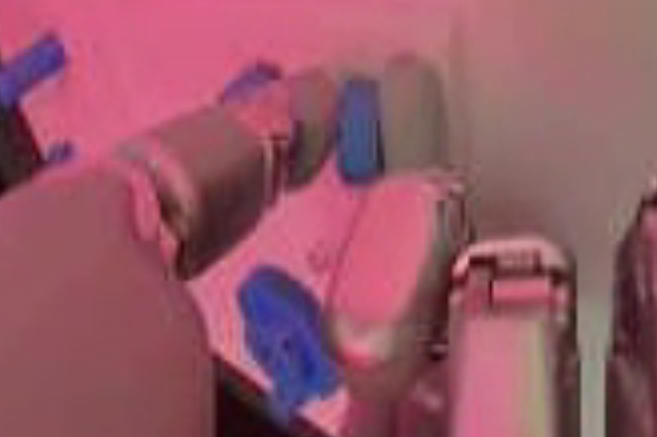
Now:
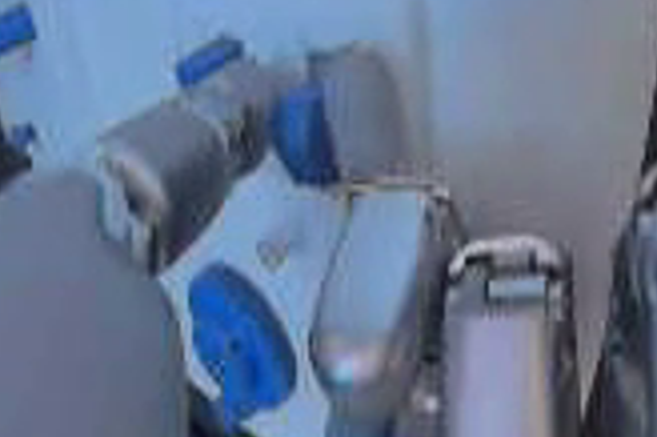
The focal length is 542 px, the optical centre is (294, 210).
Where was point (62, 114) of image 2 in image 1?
[101, 135]
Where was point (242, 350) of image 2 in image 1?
[294, 348]
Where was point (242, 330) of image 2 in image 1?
[294, 329]
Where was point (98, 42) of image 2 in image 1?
[134, 68]
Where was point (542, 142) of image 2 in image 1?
[582, 149]
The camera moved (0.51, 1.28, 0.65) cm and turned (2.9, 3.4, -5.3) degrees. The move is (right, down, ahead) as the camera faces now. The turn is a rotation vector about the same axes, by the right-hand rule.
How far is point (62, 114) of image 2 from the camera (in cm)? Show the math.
Match in image 1: (101, 135)
Lens distortion: too large to triangulate
Depth by eye ≈ 27.2 cm
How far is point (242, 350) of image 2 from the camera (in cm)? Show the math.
Match in image 1: (294, 348)
Lens distortion: too large to triangulate
Depth by eye ≈ 22.6 cm
